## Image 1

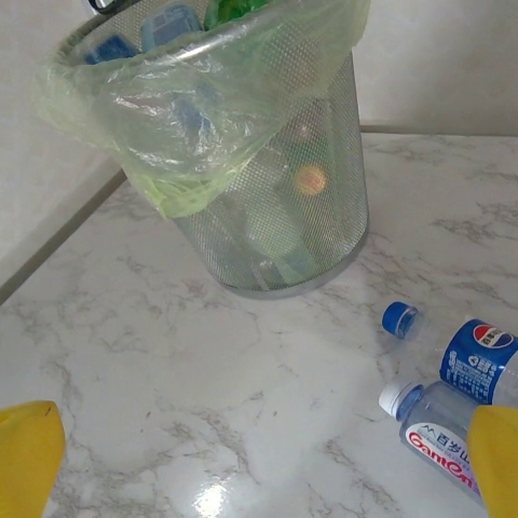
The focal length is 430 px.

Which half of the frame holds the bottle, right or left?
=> right
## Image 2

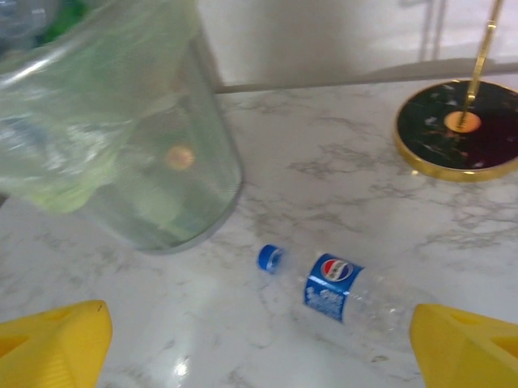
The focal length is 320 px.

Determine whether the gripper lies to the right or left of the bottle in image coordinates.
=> left
